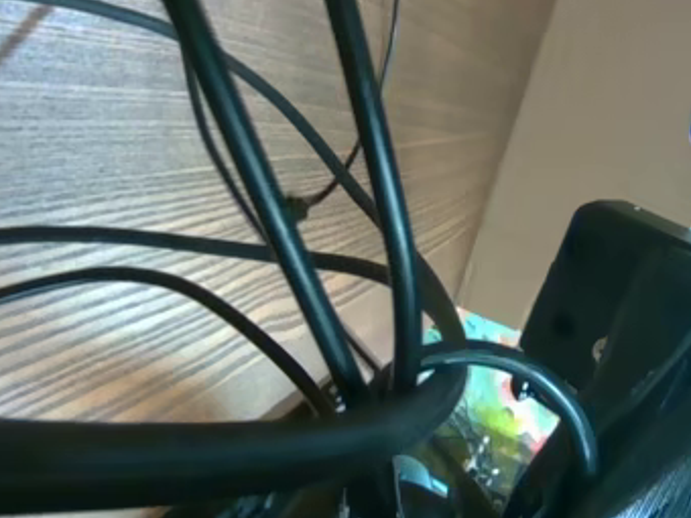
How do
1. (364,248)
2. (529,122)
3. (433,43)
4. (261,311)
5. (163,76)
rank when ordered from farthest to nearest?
1. (529,122)
2. (364,248)
3. (433,43)
4. (261,311)
5. (163,76)

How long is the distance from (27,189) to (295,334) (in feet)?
0.899

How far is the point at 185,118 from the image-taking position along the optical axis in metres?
0.296

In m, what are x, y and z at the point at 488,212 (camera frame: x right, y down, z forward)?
(0.200, -0.065, 0.908)

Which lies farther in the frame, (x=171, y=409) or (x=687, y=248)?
(x=171, y=409)

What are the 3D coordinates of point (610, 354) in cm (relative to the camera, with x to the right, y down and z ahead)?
(4.7, 1.7, 11.3)

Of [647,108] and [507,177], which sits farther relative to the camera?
[507,177]

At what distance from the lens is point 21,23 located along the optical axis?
21.4cm

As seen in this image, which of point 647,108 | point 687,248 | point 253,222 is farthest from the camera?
point 647,108

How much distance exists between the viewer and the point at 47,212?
25.1cm

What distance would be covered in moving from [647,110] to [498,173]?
203mm

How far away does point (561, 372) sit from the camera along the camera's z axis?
6.74 inches

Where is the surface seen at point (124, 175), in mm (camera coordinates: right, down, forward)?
(-89, -34, 277)

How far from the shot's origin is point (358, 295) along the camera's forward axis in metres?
0.583

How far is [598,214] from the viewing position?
154 mm

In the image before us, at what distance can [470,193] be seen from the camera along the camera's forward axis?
79.3cm

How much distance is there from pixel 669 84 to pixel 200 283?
0.660 metres

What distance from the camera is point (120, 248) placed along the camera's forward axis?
292 millimetres

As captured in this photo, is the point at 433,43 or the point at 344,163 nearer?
the point at 344,163

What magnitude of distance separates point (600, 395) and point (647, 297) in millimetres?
30

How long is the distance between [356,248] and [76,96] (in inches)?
12.33

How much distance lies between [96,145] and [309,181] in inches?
6.97

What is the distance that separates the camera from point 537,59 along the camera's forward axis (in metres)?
0.834
